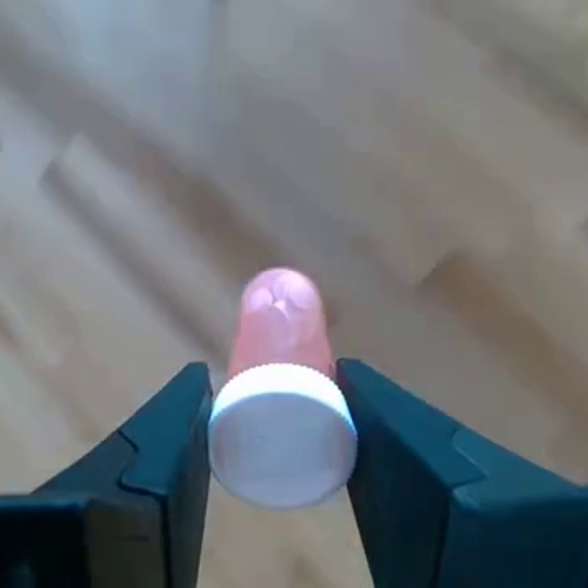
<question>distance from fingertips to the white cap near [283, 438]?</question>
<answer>2.5cm</answer>
